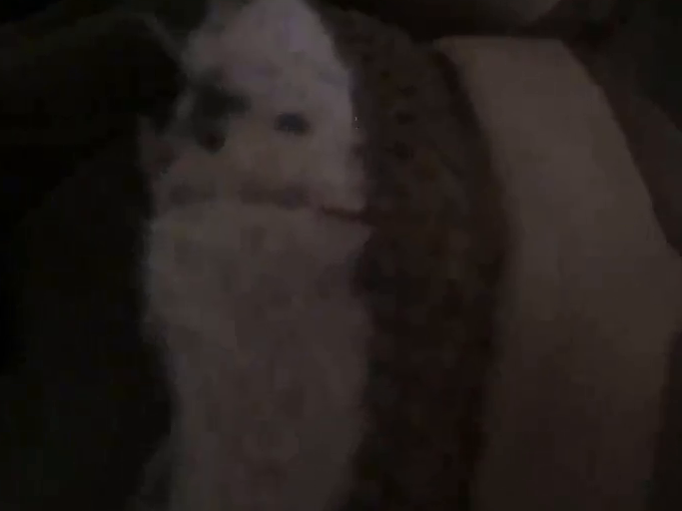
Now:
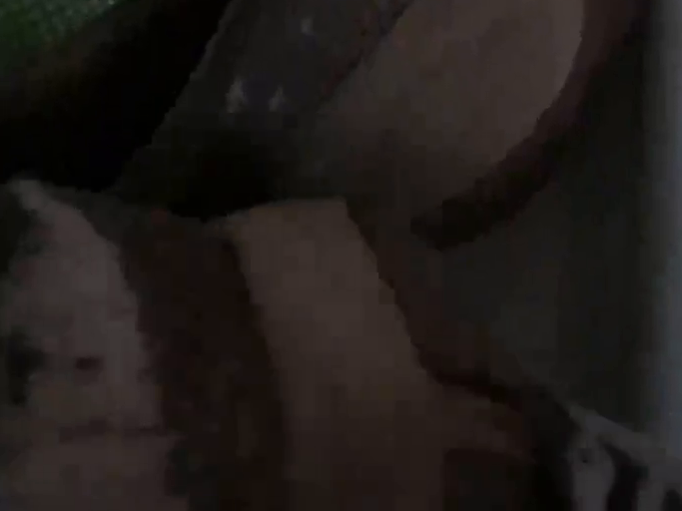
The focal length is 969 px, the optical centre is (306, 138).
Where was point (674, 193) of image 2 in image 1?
out of view
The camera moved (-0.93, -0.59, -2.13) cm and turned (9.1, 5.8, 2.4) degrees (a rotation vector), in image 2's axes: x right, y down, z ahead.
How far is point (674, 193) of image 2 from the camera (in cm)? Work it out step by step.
Same point in image 1: out of view, so can't triangulate
Estimated depth ≈ 12.4 cm
